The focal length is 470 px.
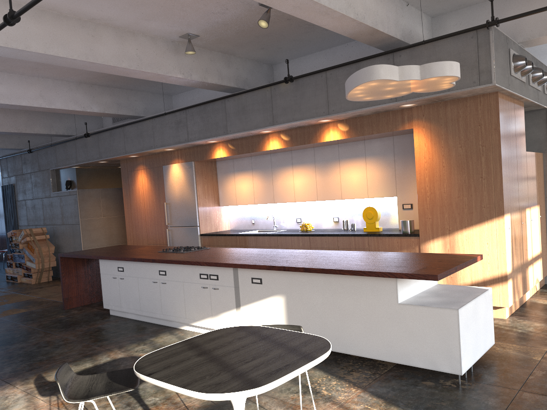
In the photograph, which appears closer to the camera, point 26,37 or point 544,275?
point 26,37

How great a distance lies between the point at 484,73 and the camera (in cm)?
512

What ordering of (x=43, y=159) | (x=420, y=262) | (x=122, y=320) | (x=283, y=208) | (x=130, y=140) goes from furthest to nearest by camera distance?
(x=43, y=159), (x=130, y=140), (x=283, y=208), (x=122, y=320), (x=420, y=262)

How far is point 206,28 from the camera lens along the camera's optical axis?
20.6 ft

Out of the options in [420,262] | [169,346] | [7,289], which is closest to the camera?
[169,346]

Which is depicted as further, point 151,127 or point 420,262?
point 151,127

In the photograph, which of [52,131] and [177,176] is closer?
[177,176]

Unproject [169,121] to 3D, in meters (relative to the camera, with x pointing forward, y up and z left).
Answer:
(8.62, 1.70, 2.27)

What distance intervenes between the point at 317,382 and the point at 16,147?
40.2 ft

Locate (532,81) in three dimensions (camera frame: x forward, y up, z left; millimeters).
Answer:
(6334, 1787, -3194)

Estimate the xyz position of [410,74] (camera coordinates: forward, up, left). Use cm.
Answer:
(428, 128, -106)

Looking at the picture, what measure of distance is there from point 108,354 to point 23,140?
1010 cm

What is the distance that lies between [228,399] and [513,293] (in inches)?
193

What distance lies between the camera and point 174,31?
6.32m

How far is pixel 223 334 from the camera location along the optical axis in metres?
2.64

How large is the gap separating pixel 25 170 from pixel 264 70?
8.10 meters

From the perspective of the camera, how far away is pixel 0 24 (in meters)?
4.01

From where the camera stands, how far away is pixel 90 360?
5.30 meters

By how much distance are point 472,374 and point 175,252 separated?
4.34m

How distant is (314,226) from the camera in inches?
328

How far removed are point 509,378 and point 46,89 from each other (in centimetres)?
815

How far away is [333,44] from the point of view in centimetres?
738

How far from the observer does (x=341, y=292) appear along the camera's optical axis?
180 inches
